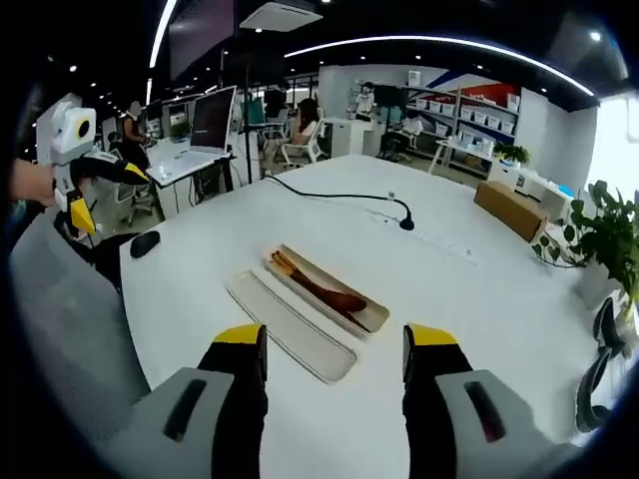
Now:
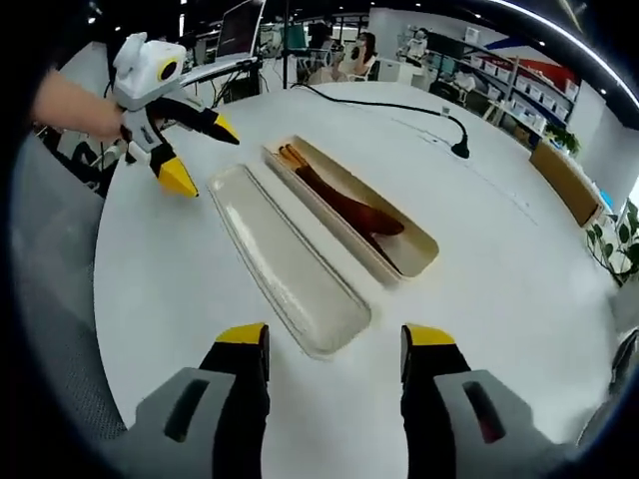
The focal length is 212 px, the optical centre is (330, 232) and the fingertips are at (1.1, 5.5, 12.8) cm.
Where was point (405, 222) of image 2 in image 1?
[367, 300]
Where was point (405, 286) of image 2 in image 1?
[372, 338]
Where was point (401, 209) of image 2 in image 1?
[363, 293]
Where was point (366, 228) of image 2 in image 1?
[343, 308]
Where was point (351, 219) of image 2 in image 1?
[332, 304]
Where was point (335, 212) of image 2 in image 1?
[321, 301]
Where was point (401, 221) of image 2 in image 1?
[364, 300]
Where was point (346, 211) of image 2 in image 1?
[328, 300]
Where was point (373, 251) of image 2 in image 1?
[350, 322]
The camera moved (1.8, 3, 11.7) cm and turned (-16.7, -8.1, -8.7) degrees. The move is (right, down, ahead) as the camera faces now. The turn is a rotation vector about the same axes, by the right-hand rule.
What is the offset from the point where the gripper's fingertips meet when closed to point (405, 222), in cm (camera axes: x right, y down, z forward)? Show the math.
In image 1: (367, 300)
Lens distortion: too large to triangulate
Depth ≈ 17.4 cm
Right of the camera ≈ 6.5 cm
Down from the camera ≈ -0.9 cm
From the fingertips = (right, down, depth) - fingertips = (6.5, -0.9, 17.4) - (1.1, 5.5, 12.8) = (5.4, -6.4, 4.6) cm
Would closing now pinch that exact spot? no
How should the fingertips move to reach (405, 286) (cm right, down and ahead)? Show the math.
In image 1: (372, 338)
Lens distortion: too large to triangulate
Depth ≈ 16.1 cm
Right of the camera ≈ 6.1 cm
Down from the camera ≈ 4.4 cm
From the fingertips = (right, down, depth) - fingertips = (6.1, 4.4, 16.1) - (1.1, 5.5, 12.8) = (5.0, -1.1, 3.3) cm
Would closing now pinch that exact spot? no
